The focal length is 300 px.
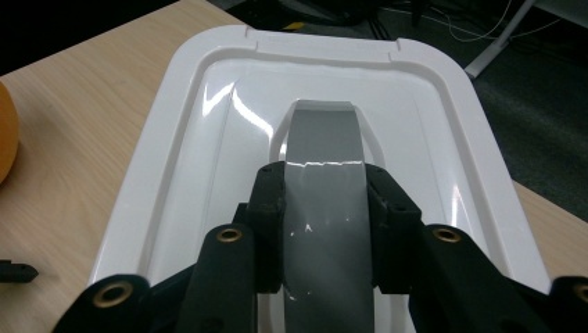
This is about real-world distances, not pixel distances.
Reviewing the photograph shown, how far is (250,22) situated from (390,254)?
1665mm

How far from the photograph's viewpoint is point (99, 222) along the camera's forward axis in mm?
291

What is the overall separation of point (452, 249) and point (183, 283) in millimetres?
60

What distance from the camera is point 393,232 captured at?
0.250 feet

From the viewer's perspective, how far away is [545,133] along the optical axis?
1319 millimetres

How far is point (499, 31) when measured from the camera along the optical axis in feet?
5.628

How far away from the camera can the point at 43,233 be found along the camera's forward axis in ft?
0.921

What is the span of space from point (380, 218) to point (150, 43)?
0.480m

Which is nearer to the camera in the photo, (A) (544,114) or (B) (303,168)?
(B) (303,168)

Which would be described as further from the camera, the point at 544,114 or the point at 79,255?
the point at 544,114

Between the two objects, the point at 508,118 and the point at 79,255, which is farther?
the point at 508,118

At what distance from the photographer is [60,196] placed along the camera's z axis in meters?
0.303

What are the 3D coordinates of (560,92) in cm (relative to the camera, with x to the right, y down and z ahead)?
(133.4, -36.9, 149.3)

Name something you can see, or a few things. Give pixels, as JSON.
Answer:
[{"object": "lid", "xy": [208, 125]}, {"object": "grey strap handle", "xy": [323, 139]}]

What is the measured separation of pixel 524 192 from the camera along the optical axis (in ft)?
1.161

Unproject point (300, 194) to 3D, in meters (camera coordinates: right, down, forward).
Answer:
(0.002, 0.008, 0.089)

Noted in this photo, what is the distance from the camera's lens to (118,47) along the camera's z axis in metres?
0.438

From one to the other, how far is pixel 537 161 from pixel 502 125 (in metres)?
0.202
